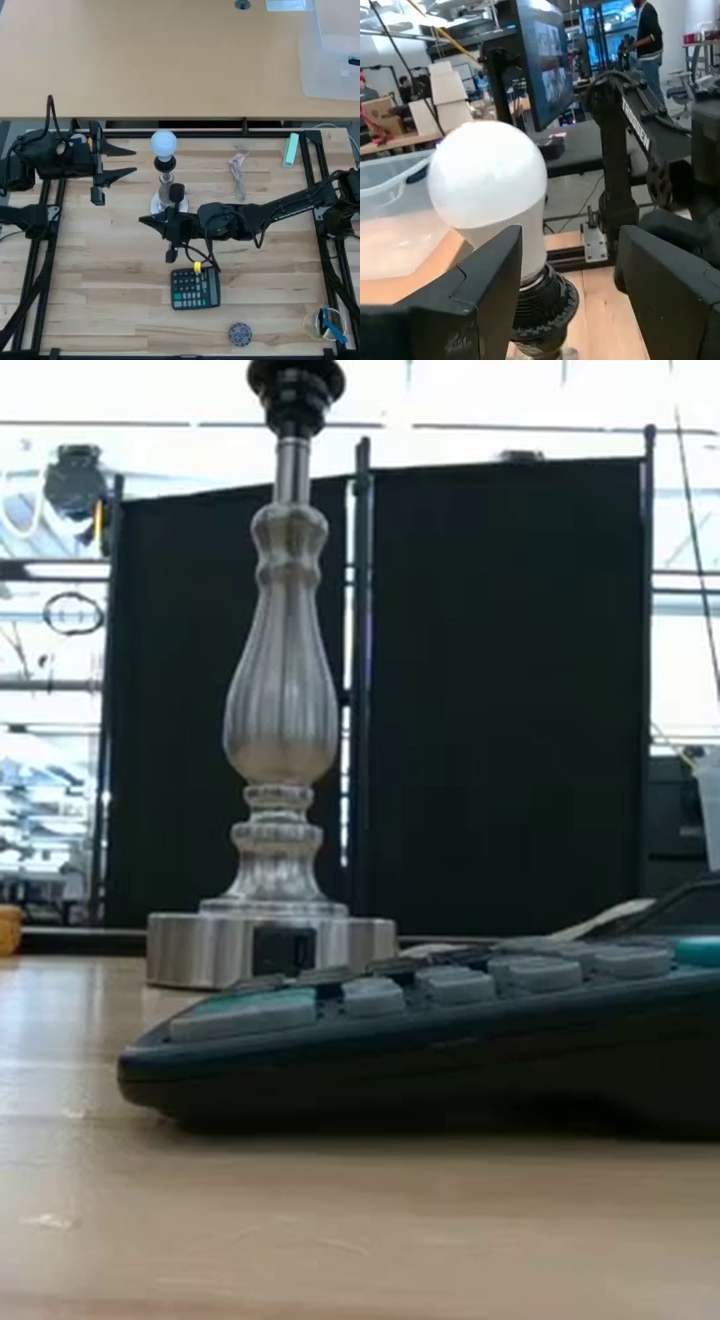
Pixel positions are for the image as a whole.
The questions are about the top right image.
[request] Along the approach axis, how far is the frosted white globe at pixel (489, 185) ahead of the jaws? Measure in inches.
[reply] Approx. 1.6 inches
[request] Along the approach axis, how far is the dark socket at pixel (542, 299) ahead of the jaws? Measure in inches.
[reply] Approx. 2.3 inches
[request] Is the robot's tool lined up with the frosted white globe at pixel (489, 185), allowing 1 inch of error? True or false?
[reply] False
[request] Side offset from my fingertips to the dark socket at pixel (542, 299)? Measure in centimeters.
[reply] Left: 1.2 centimeters
